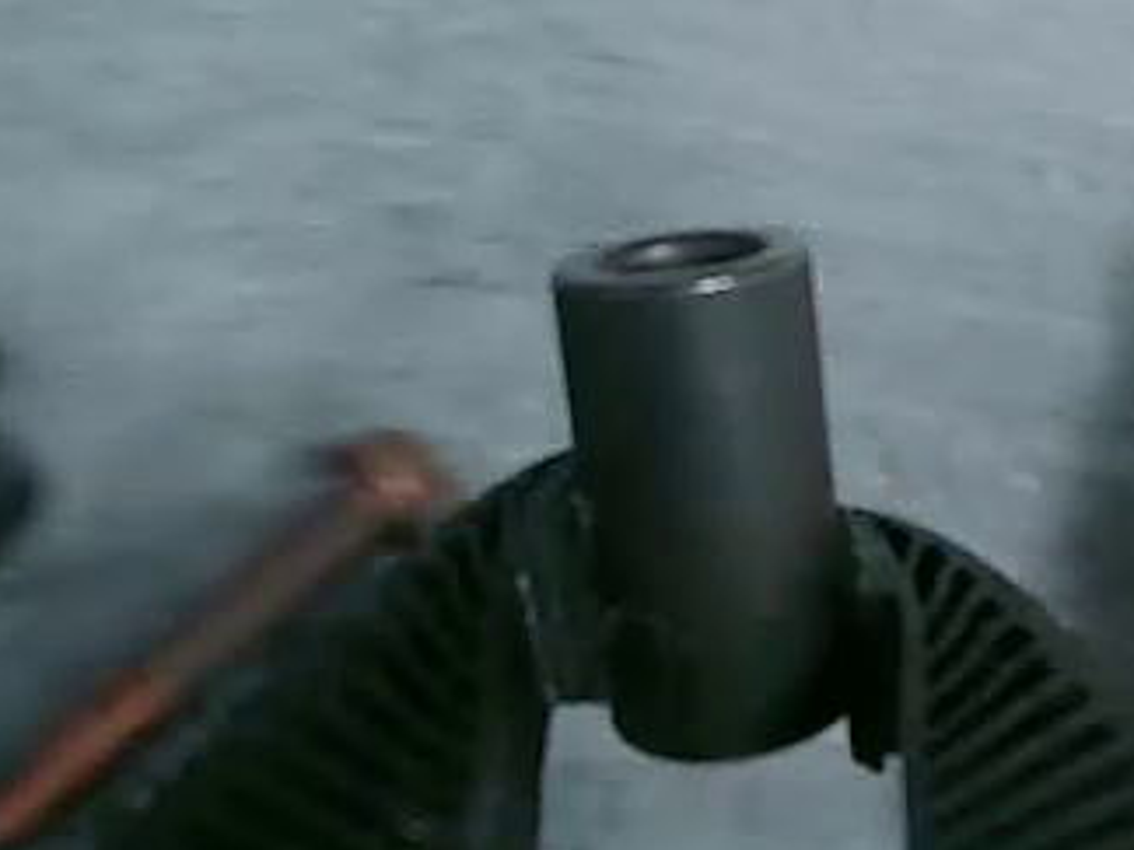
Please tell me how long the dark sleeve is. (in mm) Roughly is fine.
Approx. 38 millimetres.

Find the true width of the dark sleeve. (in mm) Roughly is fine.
Approx. 17 millimetres.

